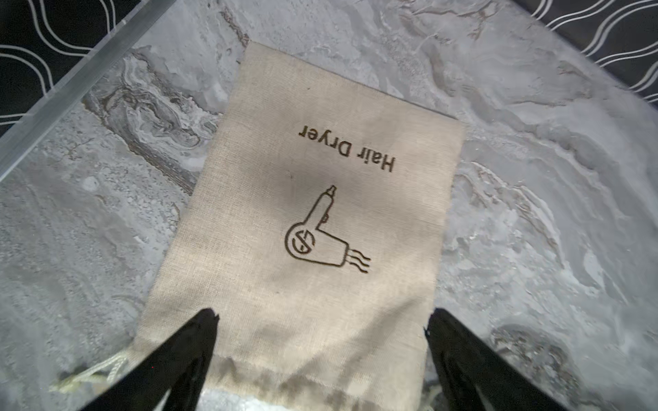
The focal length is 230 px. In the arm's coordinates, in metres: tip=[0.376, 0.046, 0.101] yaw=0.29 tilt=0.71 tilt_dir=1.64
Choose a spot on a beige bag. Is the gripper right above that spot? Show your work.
Beige bag: pixel (305, 249)
Spot straight below the gripper: (303, 288)
Offset right in the image ≈ 0.001 m
Offset up in the image ≈ 0.029 m
Image right, in the arm's axes = (cos(yaw), sin(yaw)) = (cos(0.29), sin(0.29)) = (0.958, 0.286)
Image up, in the arm's axes = (-sin(yaw), cos(yaw)) = (-0.286, 0.958)
Move = offset right × image right + offset up × image up = 0.001 × (0.958, 0.286) + 0.029 × (-0.286, 0.958) = (-0.007, 0.028) m
Goal = tip + move = (0.376, 0.046) + (-0.007, 0.028) = (0.369, 0.074) m
Length of the move = √((-0.007)² + 0.028²) = 0.029 m
Lined up (within 0.02 m)? 0.029 ≥ 0.02, so no
